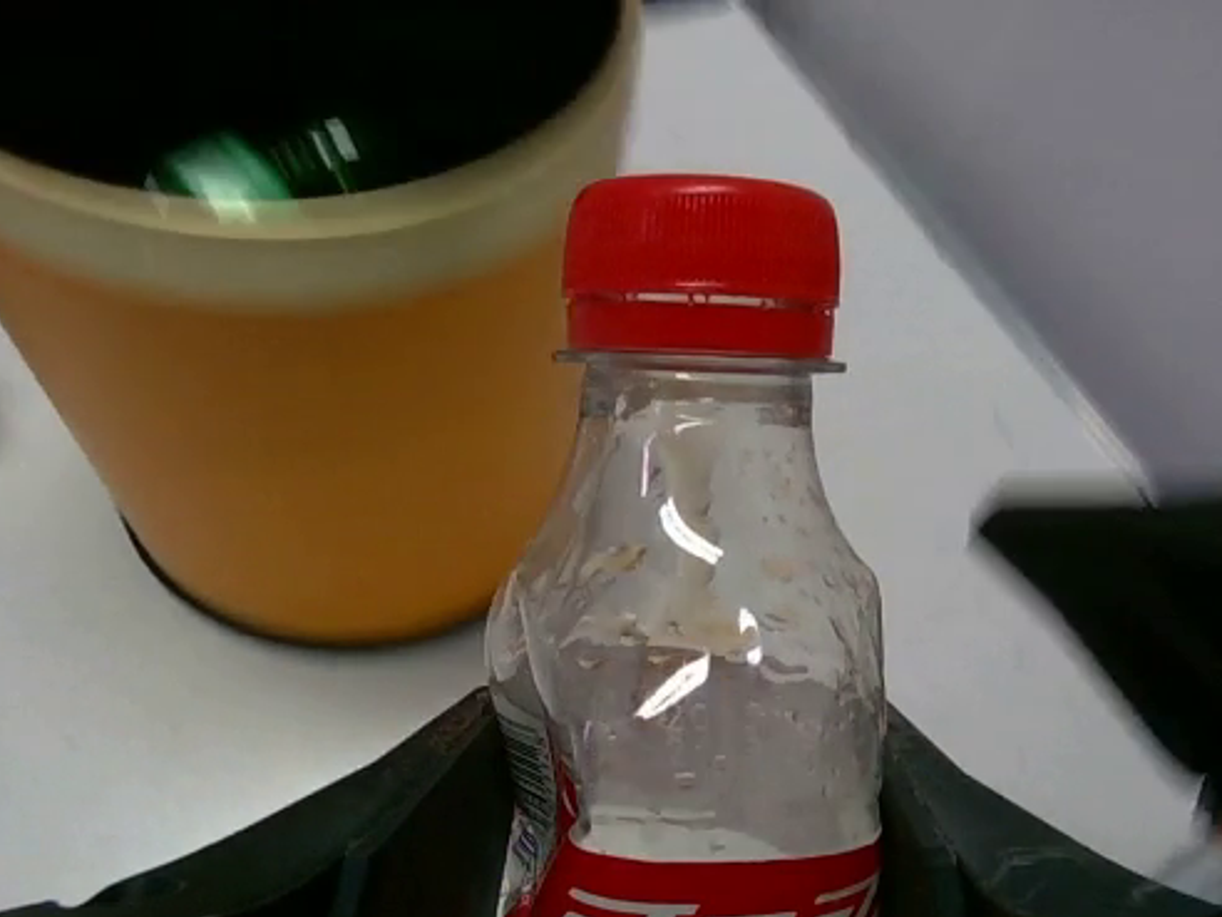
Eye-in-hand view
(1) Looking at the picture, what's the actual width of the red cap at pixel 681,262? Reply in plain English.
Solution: The red cap at pixel 681,262 measures 0.7 in across.
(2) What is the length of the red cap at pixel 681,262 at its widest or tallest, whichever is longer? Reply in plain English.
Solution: The object referred to as the red cap at pixel 681,262 is roughly 1.2 in long.
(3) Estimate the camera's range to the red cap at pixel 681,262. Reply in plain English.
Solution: The red cap at pixel 681,262 sits 4.1 in from the camera.
